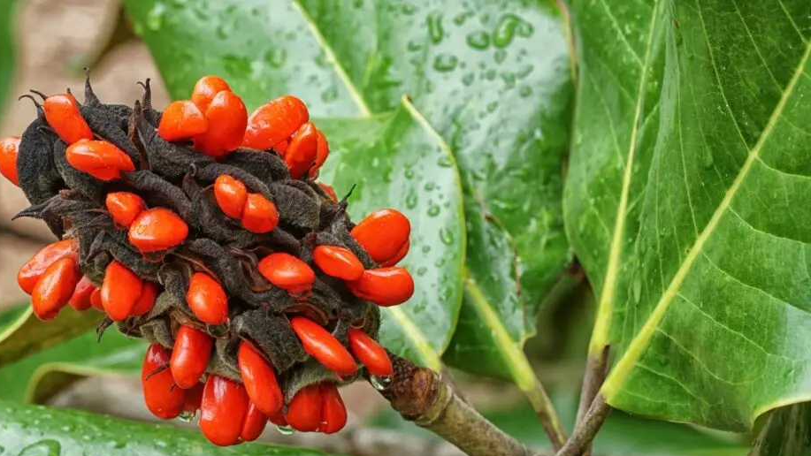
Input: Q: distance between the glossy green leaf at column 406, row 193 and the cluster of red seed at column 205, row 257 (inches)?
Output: About 3.7 inches
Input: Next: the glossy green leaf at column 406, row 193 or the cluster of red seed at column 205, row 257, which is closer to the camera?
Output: The cluster of red seed
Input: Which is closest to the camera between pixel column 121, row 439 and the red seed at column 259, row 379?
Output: The red seed at column 259, row 379
